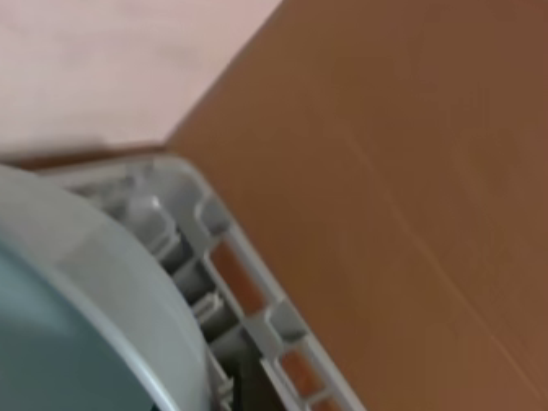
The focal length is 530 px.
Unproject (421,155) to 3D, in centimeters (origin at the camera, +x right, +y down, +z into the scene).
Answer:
(11.4, -3.9, 42.6)

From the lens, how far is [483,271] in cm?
41.6

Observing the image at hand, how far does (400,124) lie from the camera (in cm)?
43.1

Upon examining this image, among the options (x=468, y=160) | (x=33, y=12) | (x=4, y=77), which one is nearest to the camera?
(x=33, y=12)

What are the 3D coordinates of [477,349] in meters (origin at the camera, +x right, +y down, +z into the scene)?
(0.158, 0.113, 0.428)

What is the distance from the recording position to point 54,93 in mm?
381

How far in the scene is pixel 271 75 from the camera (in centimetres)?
48.2

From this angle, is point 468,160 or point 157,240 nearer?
point 157,240

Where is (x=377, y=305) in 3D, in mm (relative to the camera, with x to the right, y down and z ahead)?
(87, 86, 461)

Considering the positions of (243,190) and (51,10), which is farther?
(243,190)

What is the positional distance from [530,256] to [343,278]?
147 mm

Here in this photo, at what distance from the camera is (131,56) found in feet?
1.326

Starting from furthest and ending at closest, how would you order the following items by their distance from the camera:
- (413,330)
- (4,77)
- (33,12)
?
(413,330)
(4,77)
(33,12)

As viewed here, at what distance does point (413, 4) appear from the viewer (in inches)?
16.19

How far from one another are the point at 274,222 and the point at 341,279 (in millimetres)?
81

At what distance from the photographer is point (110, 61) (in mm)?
392

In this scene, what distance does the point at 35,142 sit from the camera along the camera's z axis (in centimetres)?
41.6

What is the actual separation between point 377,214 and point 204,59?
20.3cm

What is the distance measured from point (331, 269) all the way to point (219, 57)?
0.218 metres

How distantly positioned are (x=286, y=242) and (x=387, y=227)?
0.316 ft

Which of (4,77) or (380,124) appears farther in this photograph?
(380,124)

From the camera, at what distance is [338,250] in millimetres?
472

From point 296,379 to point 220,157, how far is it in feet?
0.745
